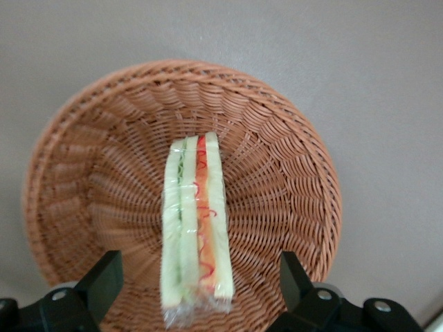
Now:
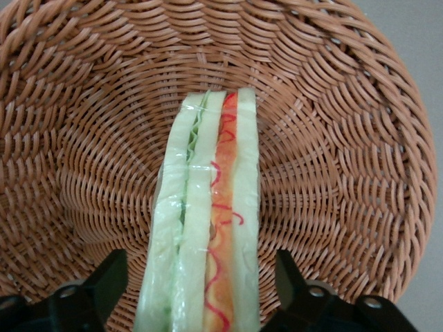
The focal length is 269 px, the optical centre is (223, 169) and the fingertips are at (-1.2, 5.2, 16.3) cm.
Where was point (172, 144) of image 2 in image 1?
[168, 175]
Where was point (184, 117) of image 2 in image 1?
[173, 157]
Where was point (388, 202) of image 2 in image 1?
[314, 191]
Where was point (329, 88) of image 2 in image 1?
[262, 125]
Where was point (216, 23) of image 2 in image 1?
[184, 96]
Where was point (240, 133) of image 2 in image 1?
[209, 161]
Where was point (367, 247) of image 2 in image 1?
[310, 224]
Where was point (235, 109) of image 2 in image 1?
[205, 147]
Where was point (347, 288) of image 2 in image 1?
[304, 256]
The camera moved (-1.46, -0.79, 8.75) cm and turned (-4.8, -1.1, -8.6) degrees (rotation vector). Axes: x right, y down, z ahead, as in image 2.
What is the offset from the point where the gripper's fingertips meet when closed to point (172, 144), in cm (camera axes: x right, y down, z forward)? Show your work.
Same point in image 1: (168, 175)
Lens distortion: small
With the camera's turn undone = (168, 175) rotated by (4.8, 1.1, 8.6) degrees = (175, 145)
Disparity in x = 175 − 172 = 3 px, too small to triangulate
Estimated depth ≈ 14.7 cm
Right of the camera = (x − centre x) × depth ÷ focal length = (172 − 223) × 14.7 ÷ 269 = -2.8 cm
Down from the camera = (y − centre y) × depth ÷ focal length = (144 − 169) × 14.7 ÷ 269 = -1.4 cm
From the fingertips = (right, down, depth) − fingertips = (-2.8, -1.4, 14.7) − (-1.2, 5.2, 16.3) = (-1.6, -6.6, -1.6) cm
Between the fingers? no
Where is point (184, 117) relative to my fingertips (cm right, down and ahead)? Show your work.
Same point in image 1: (173, 157)
Lens distortion: small
With the camera's turn undone = (173, 157) rotated by (4.8, 1.1, 8.6) degrees = (182, 127)
Disparity in y = 127 − 117 = 10 px
Pixels from centre = 127 − 169 = -42 px
Depth = (focal length × move down − pixels from centre × move ahead) ÷ disparity = (269 × (-0.79) − (-42) × 8.75) ÷ 10 = (-212.51 − (-367.5)) ÷ 10 = 154.99 ÷ 10 = 15.5 cm
Right of the camera = (x − centre x) × depth ÷ focal length = (184 − 223) × 15.5 ÷ 269 = -2.2 cm
Down from the camera = (y − centre y) × depth ÷ focal length = (117 − 169) × 15.5 ÷ 269 = -3.0 cm
From the fingertips = (right, down, depth) − fingertips = (-2.2, -3.0, 15.5) − (-1.2, 5.2, 16.3) = (-1.0, -8.2, -0.8) cm
Between the fingers? no
